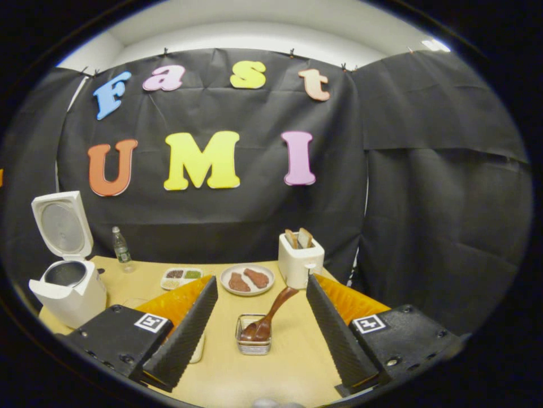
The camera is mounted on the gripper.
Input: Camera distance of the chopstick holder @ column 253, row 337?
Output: Depth: 11.3 inches.
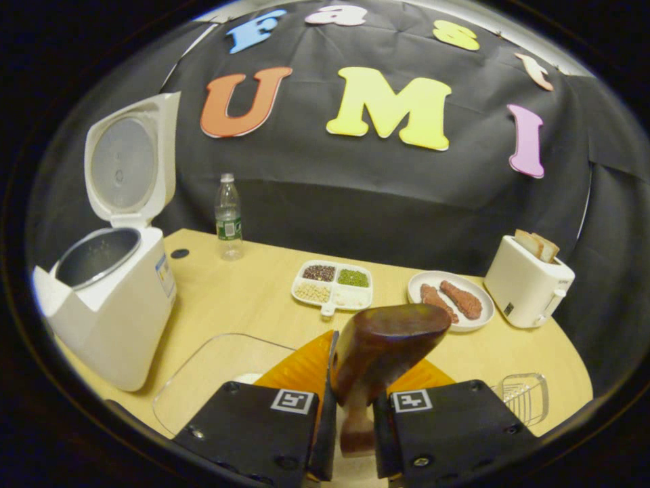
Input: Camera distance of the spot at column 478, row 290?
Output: Depth: 15.6 inches.
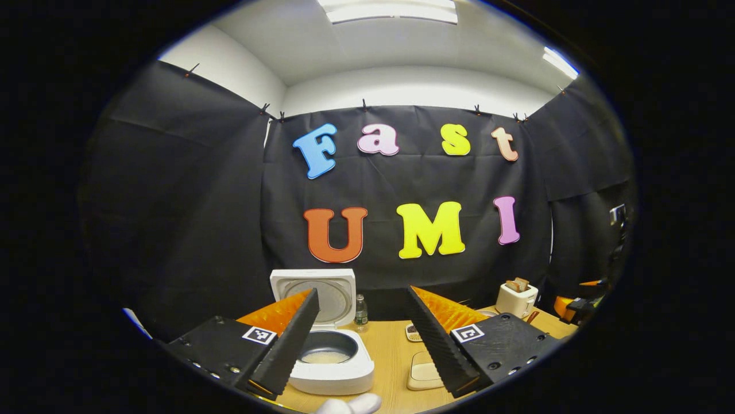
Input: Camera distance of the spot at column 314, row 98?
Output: Depth: 49.8 inches.
